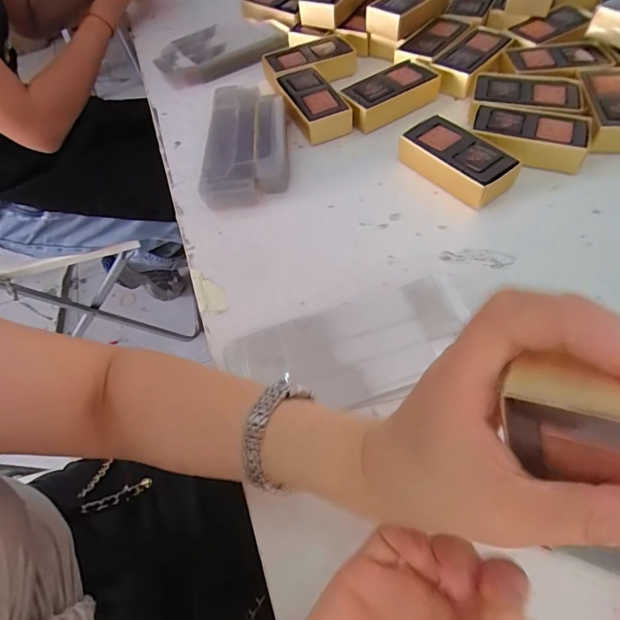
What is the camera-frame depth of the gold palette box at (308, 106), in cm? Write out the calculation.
Edges: (290, 71), (339, 137)
Actual size across the view ≈ 10.0 cm
Apparent size = √((339 - 290)² + (137 - 71)²) = 82 px
Focal length ≈ 420 px
Distance from the camera = focal length × actual size / apparent size = 420 × 10.0 / 82 = 51.2 cm
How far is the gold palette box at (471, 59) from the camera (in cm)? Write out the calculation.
Edges: (497, 31), (441, 91)
Actual size across the view ≈ 10.5 cm
Apparent size = √((497 - 441)² + (91 - 31)²) = 82 px
Distance from the camera = focal length × actual size / apparent size = 420 × 10.5 / 82 = 53.8 cm
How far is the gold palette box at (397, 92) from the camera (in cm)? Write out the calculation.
Edges: (352, 116), (439, 75)
Actual size across the view ≈ 11.7 cm
Apparent size = √((439 - 352)² + (116 - 75)²) = 96 px
Distance from the camera = focal length × actual size / apparent size = 420 × 11.7 / 96 = 51.2 cm
